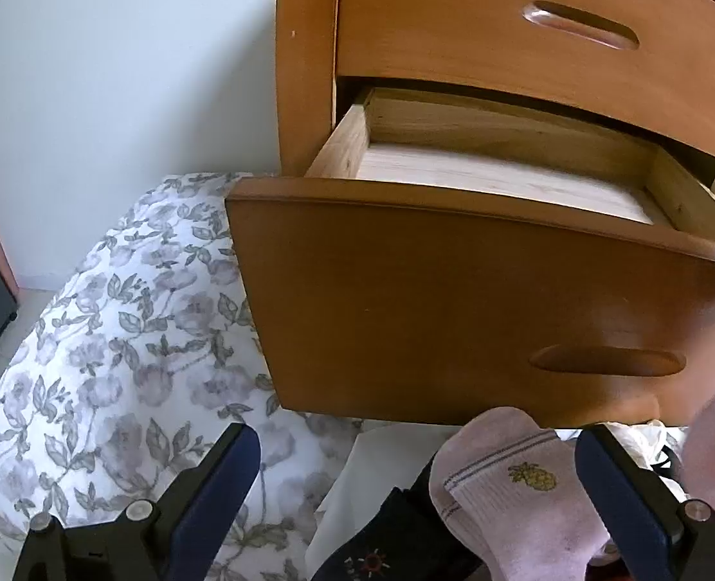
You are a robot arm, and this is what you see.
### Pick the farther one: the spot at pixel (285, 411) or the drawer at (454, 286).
spot at pixel (285, 411)

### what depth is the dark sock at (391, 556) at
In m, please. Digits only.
0.195

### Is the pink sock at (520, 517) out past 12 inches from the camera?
No.

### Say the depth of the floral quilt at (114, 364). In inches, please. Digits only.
16.0

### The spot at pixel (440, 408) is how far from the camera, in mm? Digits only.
214

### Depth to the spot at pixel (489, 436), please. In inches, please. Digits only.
7.4

